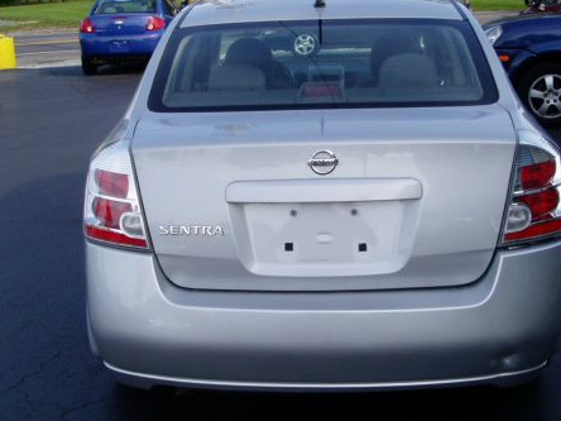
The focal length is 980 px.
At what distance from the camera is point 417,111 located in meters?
3.59

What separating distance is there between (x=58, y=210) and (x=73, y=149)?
2.90 m

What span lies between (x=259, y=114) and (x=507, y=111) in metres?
0.92

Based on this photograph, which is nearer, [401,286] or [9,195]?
[401,286]

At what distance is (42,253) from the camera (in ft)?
20.9

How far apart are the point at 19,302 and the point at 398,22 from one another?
261cm

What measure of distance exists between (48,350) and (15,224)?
2.78m

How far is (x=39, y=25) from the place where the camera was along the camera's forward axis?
130 feet

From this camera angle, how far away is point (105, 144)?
365 centimetres

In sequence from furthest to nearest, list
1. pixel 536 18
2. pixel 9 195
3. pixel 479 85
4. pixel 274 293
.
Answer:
pixel 536 18
pixel 9 195
pixel 479 85
pixel 274 293

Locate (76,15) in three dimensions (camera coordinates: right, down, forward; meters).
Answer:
(-9.72, -9.27, 46.79)

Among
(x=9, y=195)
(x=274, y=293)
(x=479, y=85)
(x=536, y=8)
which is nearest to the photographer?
(x=274, y=293)

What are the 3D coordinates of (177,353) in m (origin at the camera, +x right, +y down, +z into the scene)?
(-0.34, 0.47, 3.27)

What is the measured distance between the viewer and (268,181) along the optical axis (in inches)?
127

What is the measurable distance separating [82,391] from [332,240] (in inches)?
60.4

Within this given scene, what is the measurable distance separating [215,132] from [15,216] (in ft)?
14.6

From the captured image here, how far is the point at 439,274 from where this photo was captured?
3258 millimetres

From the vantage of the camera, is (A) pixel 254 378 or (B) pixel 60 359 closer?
(A) pixel 254 378

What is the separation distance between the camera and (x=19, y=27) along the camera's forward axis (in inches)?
1520

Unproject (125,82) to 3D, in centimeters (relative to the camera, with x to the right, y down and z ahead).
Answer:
(-279, -230, 1769)

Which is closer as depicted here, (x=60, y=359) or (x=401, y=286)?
(x=401, y=286)

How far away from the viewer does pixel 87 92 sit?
52.4ft

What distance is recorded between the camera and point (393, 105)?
371cm
